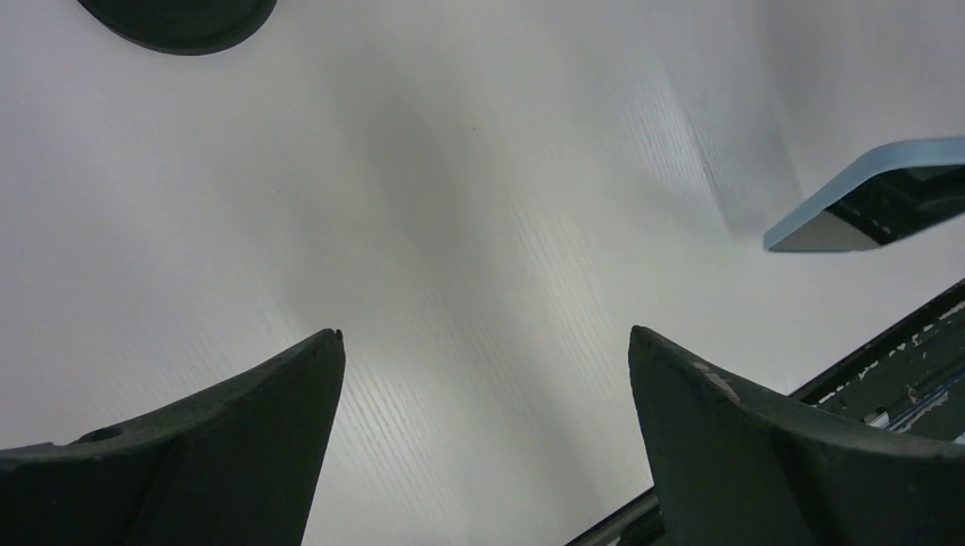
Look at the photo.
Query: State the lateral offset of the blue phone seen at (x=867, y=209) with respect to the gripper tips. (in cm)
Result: That's 18.7 cm right.
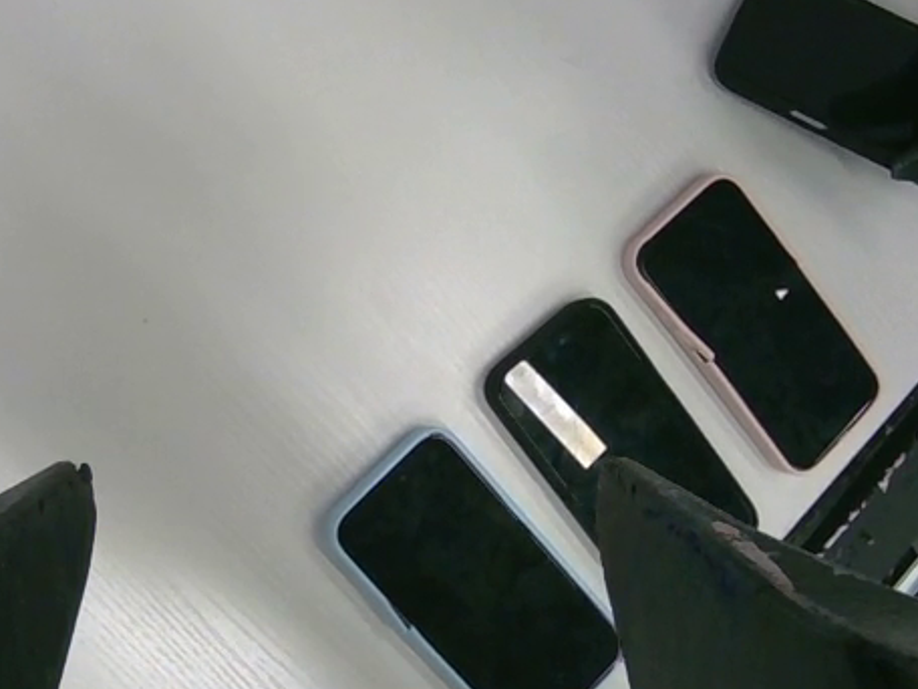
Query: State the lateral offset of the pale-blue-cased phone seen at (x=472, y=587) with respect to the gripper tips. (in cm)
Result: That's 5.7 cm right.
